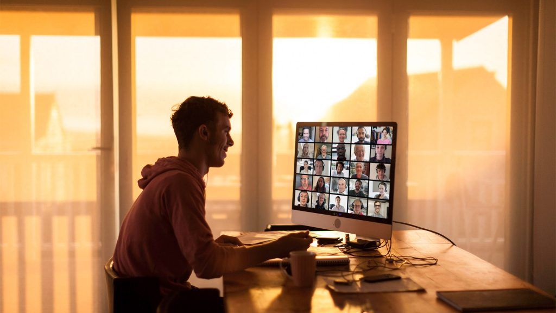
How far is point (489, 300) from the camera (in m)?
1.339
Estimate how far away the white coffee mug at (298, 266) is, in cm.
151.1
